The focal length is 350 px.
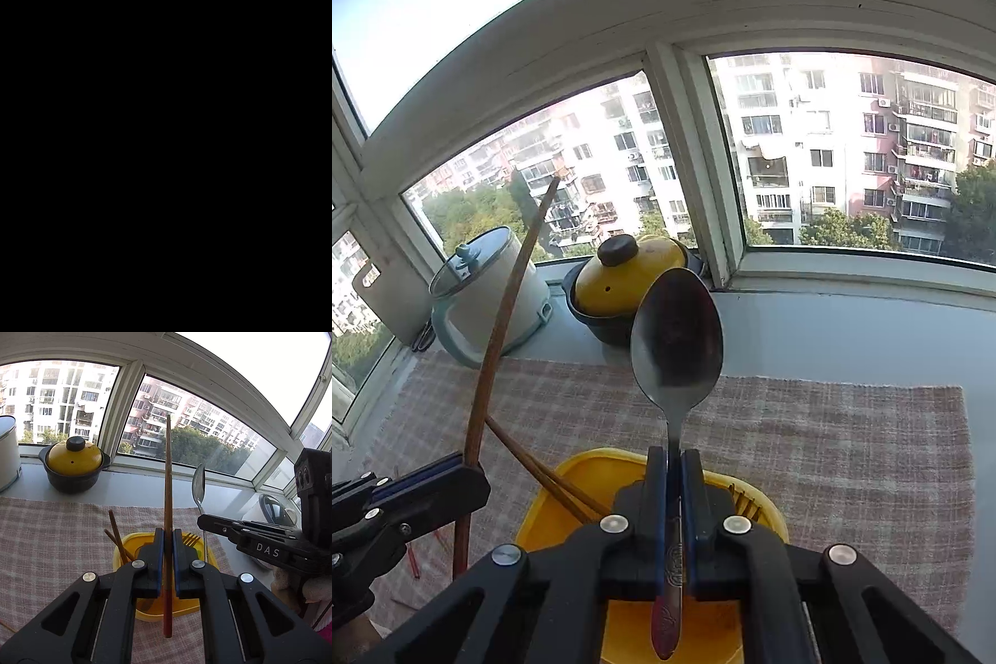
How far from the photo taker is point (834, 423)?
0.30 m

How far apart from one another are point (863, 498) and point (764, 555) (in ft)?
0.83

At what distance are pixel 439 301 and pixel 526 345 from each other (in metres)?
0.16

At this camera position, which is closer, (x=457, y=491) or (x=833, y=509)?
(x=457, y=491)

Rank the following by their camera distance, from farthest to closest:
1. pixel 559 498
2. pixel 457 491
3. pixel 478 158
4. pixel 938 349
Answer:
pixel 478 158
pixel 938 349
pixel 559 498
pixel 457 491

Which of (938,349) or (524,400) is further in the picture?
(524,400)

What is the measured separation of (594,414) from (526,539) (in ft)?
0.74

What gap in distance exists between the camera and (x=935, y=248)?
0.37 meters

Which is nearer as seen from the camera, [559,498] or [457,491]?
[457,491]

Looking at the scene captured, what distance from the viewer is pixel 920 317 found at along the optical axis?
359mm

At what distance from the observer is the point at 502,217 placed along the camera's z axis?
0.59 meters

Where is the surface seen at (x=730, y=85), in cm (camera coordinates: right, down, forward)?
(7.5, -29.0, 32.1)

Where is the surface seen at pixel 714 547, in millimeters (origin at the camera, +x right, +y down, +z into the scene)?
(12, 51, 70)

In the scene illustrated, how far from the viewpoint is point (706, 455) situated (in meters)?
0.32

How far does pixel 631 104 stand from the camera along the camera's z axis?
0.37 meters

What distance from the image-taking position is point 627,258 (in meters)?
0.40

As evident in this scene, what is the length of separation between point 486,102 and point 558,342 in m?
0.38

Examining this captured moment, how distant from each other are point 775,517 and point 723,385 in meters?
0.23

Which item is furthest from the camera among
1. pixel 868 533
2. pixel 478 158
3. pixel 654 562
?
pixel 478 158

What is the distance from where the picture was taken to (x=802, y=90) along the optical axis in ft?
0.98

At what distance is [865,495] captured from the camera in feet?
0.79

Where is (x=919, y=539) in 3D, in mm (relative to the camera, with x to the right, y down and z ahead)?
(223, 172, 194)

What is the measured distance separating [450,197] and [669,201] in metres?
0.46
